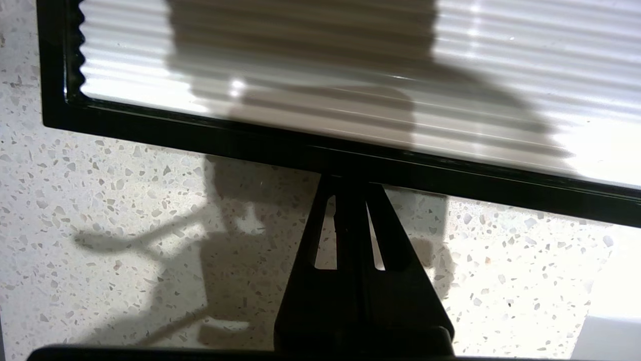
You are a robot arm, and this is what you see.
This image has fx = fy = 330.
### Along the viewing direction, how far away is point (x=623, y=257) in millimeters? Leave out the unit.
158

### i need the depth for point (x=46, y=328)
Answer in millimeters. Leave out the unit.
187

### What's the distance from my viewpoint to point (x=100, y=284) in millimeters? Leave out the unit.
179

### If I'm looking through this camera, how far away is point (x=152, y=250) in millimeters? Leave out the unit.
172

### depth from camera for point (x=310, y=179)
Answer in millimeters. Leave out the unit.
157

